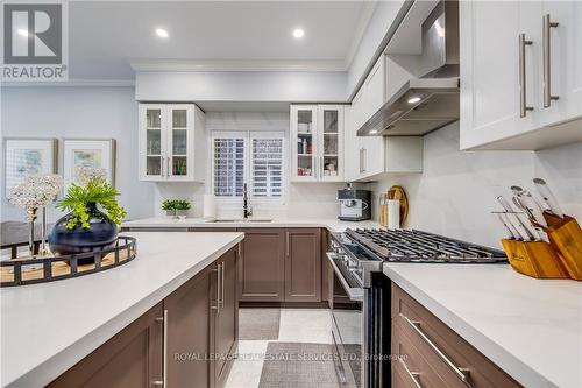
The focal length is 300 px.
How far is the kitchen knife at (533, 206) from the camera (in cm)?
106.5
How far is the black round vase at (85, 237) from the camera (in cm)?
106.3
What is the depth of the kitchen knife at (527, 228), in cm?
115.2
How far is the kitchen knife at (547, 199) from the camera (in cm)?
104.3
